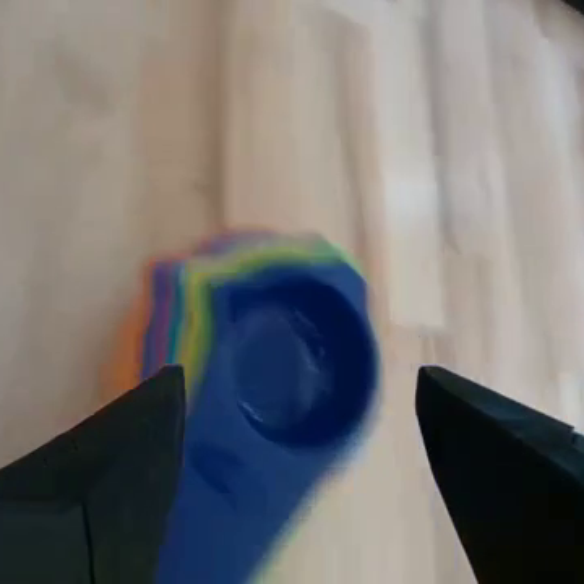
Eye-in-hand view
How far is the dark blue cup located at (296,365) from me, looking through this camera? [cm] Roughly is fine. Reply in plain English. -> Close to 15 centimeters.
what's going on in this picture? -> a blurry view from above shows a dark blue, round, cup-like object on a blue piece with rainbow-coloured layers at its edge, on a light wooden surface between two black gripper fingers.
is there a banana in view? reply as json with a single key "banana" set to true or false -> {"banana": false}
